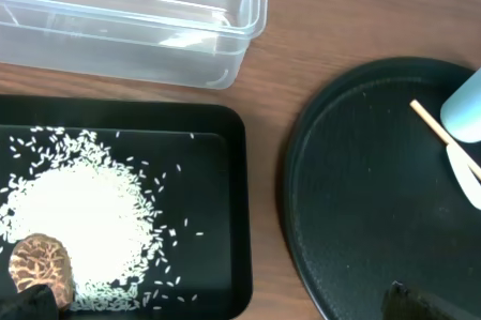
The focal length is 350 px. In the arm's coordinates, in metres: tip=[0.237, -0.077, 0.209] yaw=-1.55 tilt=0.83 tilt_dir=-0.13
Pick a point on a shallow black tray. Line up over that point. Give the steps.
Shallow black tray: at (384, 225)
Going straight down, the gripper lands at: (179, 305)
Offset right in the image: about 0.198 m
Offset up in the image: about 0.077 m
Image right, in the arm's axes = (cos(yaw), sin(yaw)) = (cos(-1.55), sin(-1.55)) = (0.021, -1.000)
Image up, in the arm's axes = (-sin(yaw), cos(yaw)) = (1.000, 0.021)
Move = offset right * image right + offset up * image up = 0.198 * (0.021, -1.000) + 0.077 * (1.000, 0.021) = (0.081, -0.196) m
New position = tip + move = (0.237, -0.077) + (0.081, -0.196) = (0.318, -0.273) m
Length of the move = sqrt(0.081^2 + (-0.196)^2) = 0.212 m
Already lined up (within 0.02 m)? 0.212 >= 0.02, so no
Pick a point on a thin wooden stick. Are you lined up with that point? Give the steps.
Thin wooden stick: at (426, 117)
Going straight down, the gripper lands at: (179, 305)
Offset right in the image: about 0.266 m
Offset up in the image: about 0.201 m
Image right, in the arm's axes = (cos(yaw), sin(yaw)) = (cos(-1.55), sin(-1.55)) = (0.021, -1.000)
Image up, in the arm's axes = (-sin(yaw), cos(yaw)) = (1.000, 0.021)
Move = offset right * image right + offset up * image up = 0.266 * (0.021, -1.000) + 0.201 * (1.000, 0.021) = (0.207, -0.262) m
New position = tip + move = (0.237, -0.077) + (0.207, -0.262) = (0.444, -0.339) m
Length of the move = sqrt(0.207^2 + (-0.262)^2) = 0.334 m
Lined up (within 0.02 m)? 0.334 >= 0.02, so no
